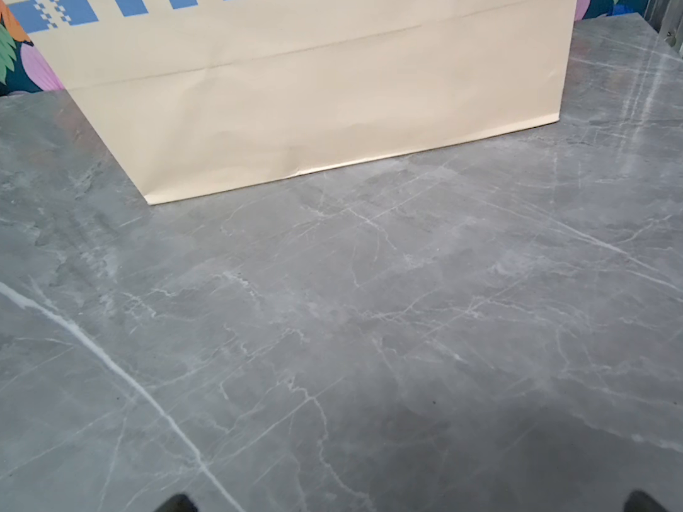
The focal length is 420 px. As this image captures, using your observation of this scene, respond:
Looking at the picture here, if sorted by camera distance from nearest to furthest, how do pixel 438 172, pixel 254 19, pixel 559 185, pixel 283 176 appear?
pixel 254 19
pixel 559 185
pixel 438 172
pixel 283 176

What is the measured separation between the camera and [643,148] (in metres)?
0.248

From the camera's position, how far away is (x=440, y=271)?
0.218m

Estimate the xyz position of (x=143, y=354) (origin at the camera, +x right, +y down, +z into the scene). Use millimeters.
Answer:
(-95, 46, 223)

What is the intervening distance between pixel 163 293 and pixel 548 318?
0.661ft

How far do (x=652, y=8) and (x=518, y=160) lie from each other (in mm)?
260

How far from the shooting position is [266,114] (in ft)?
0.843

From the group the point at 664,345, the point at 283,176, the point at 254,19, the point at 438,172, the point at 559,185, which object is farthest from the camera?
the point at 283,176

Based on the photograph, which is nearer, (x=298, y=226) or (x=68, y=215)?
(x=298, y=226)

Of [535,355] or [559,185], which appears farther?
[559,185]

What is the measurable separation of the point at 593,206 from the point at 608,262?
4.0cm

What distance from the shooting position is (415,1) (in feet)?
0.715

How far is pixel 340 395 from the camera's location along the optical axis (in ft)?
0.610

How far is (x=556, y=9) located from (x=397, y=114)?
0.338 ft

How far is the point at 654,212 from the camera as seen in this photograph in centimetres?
21.4

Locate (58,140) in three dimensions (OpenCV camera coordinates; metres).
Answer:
(-0.219, -0.085, 0.375)

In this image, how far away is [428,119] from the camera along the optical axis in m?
0.266

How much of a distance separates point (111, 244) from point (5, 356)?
2.93 inches

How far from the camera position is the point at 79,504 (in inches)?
7.12

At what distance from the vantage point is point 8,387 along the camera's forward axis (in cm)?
22.6

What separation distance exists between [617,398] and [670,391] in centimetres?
2.2

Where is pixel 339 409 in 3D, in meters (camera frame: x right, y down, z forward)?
(0.000, 0.062, 0.182)

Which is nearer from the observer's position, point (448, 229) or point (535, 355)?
point (535, 355)
